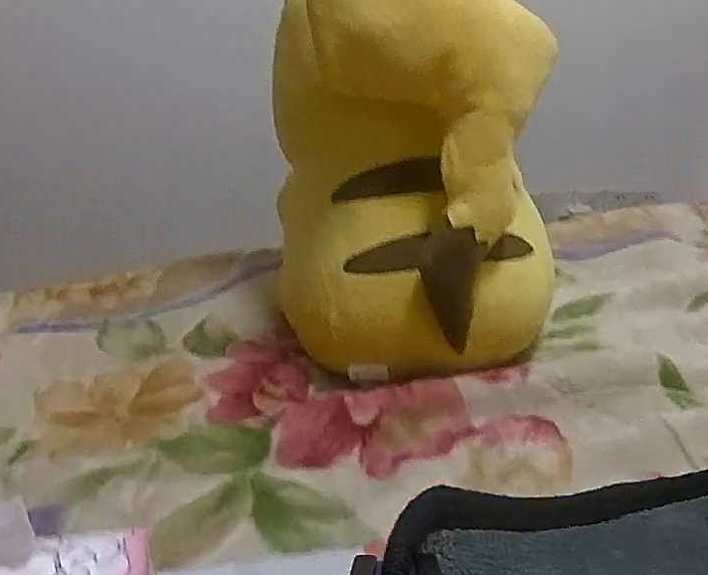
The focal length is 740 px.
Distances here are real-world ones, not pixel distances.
Q1. Please determine how far apart point 357,284 and point 429,238 are. Reply in plain English.
A1. Around 0.067 metres, point to point.

Q2. Check which of point 693,80 and point 357,284 is farther from the camera. Reply in plain English.
A2. Point 693,80 sits farther back.

Q3. Estimate the depth separation of point 702,232 relative to point 429,238. Reply in plain English.
A3. Looks like 0.349 metres.

Q4. What depth would a depth sensor at the camera report for point 343,62? Reply in plain English.
A4. I'd say 0.518 metres.

